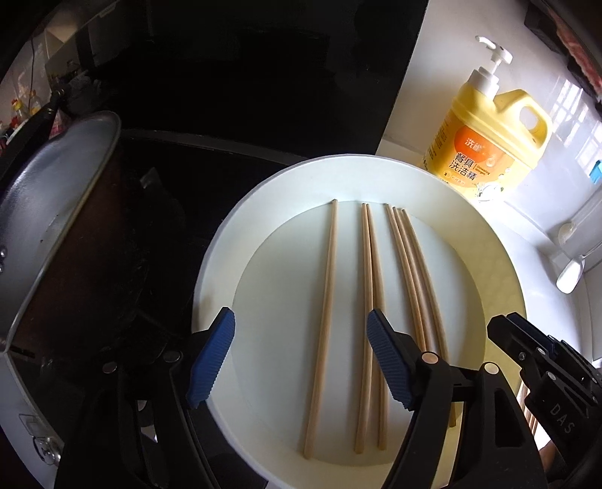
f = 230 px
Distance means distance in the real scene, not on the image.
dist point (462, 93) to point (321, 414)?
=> about 328mm
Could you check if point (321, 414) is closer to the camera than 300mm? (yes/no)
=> yes
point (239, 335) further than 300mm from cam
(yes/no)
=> no
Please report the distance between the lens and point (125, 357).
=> about 124mm
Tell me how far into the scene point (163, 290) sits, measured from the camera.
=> about 160mm
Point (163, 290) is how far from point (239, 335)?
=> about 71mm
